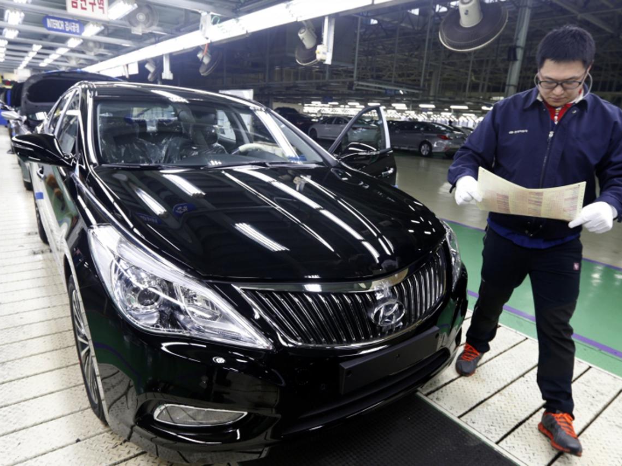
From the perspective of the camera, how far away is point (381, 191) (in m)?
1.98

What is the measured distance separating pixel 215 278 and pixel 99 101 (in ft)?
4.80

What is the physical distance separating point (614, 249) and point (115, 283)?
16.1 feet

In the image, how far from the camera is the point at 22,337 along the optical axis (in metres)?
2.09

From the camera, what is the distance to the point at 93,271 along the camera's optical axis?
1.26 m

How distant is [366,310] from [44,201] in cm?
228

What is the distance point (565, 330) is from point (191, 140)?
78.3 inches

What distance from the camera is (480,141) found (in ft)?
5.62

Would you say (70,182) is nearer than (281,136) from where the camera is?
Yes

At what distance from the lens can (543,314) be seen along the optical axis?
164 centimetres

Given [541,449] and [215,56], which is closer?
[541,449]

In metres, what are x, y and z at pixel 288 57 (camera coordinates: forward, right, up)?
(13.08, -0.72, 5.59)

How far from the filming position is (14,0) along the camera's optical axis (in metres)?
9.46

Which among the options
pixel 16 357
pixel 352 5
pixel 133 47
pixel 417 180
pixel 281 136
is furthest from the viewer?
pixel 133 47

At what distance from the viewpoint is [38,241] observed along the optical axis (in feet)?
11.3

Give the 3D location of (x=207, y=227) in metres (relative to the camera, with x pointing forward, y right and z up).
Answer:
(1.34, -0.34, 0.02)

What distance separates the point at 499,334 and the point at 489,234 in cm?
91

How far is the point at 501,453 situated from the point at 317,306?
1.03 meters

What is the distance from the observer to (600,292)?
3.16 meters

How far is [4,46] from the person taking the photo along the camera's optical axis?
61.6 feet

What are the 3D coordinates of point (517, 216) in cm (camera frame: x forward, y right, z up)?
(163, 80, 7)

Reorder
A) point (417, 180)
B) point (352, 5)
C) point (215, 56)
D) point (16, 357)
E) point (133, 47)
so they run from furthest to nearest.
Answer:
point (133, 47)
point (215, 56)
point (417, 180)
point (352, 5)
point (16, 357)

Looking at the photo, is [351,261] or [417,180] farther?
[417,180]
